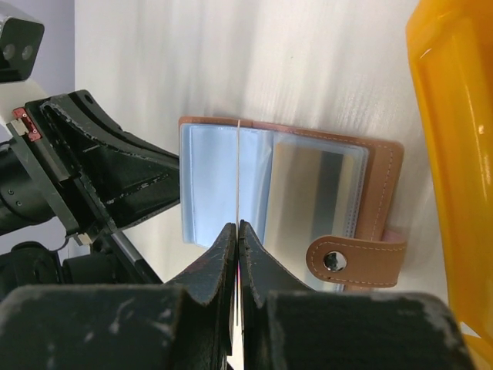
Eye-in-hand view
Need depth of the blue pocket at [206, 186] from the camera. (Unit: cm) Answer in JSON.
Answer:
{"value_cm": 21.7}
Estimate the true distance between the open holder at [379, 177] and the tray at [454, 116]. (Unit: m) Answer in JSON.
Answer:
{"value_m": 0.055}
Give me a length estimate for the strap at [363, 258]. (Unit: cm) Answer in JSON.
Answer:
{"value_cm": 4.2}
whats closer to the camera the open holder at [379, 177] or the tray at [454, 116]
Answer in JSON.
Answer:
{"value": "tray"}
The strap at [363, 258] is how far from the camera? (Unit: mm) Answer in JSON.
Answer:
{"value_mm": 129}
